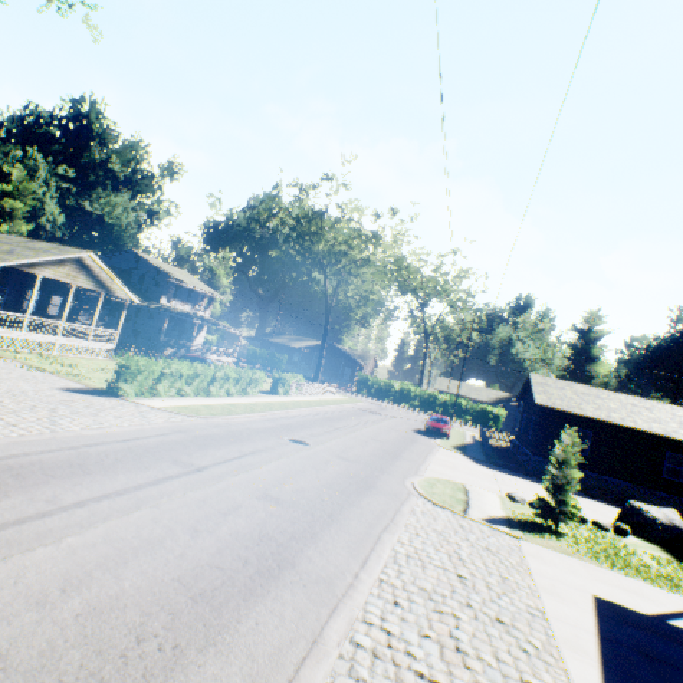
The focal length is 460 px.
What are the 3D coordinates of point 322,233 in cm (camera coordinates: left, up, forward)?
(216, 1142, 4762)

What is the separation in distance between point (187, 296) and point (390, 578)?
1831 inches

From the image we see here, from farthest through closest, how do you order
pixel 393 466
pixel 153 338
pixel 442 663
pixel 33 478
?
pixel 153 338 > pixel 393 466 > pixel 33 478 > pixel 442 663

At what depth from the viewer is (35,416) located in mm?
13217

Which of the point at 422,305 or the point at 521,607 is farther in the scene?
the point at 422,305

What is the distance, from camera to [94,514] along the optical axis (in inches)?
336

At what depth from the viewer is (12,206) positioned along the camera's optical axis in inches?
1708

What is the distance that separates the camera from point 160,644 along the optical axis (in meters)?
5.78

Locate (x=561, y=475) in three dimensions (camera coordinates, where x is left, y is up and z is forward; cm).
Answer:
(-782, -475, 1800)

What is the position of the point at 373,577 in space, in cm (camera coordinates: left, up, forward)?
(-55, -458, 949)

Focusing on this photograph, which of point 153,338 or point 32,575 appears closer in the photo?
point 32,575

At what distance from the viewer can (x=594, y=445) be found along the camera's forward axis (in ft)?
105

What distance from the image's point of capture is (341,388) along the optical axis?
6820 centimetres

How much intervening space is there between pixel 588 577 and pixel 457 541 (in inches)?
144

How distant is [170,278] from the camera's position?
1841 inches

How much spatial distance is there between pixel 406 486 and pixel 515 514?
4.35m

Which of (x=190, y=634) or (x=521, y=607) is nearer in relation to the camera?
(x=190, y=634)

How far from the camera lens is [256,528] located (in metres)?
10.1

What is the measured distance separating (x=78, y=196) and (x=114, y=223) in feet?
29.4

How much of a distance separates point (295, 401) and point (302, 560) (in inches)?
1041

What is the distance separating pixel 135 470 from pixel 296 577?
5.33 m

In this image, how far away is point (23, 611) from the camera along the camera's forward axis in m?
5.56

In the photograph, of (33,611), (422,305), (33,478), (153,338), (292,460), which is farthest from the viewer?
(422,305)
